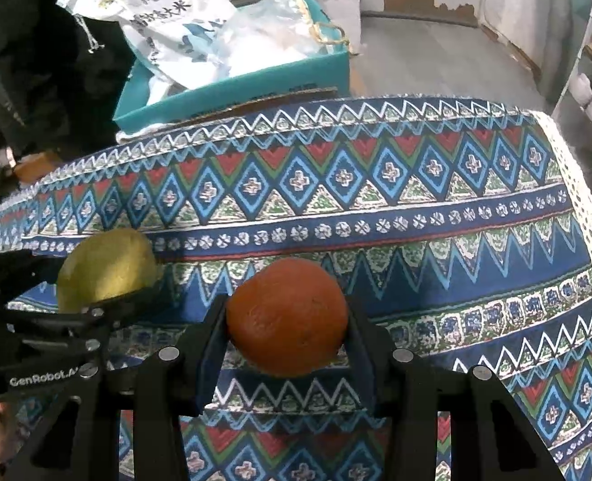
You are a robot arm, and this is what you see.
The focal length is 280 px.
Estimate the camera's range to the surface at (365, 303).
6.8 in
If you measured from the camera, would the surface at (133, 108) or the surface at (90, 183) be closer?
The surface at (90, 183)
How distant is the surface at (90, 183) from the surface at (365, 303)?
11.2 in
